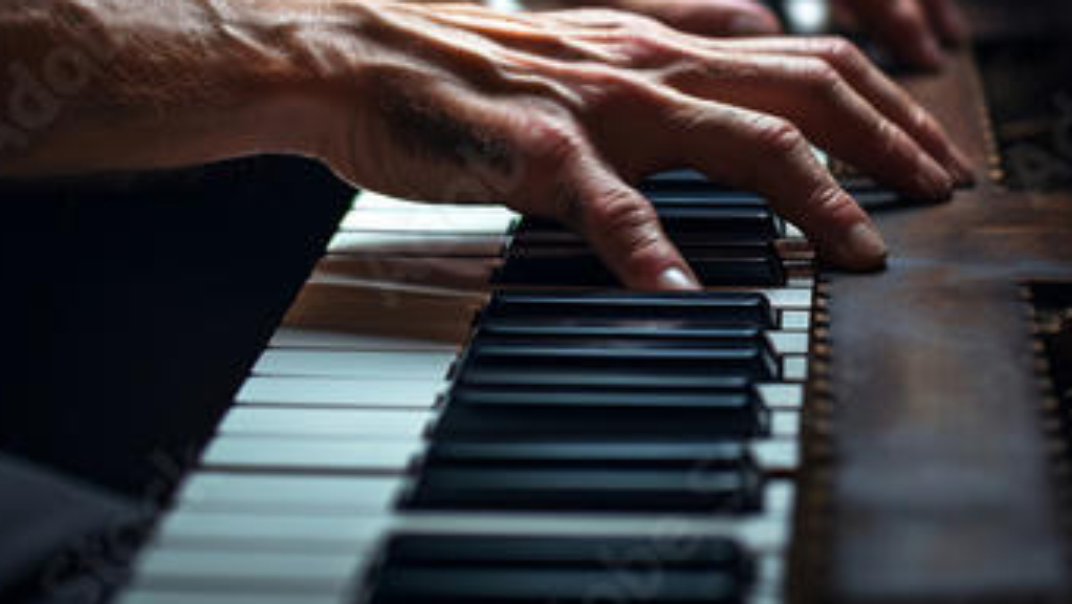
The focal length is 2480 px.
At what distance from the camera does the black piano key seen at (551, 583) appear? Around 23.2 in.
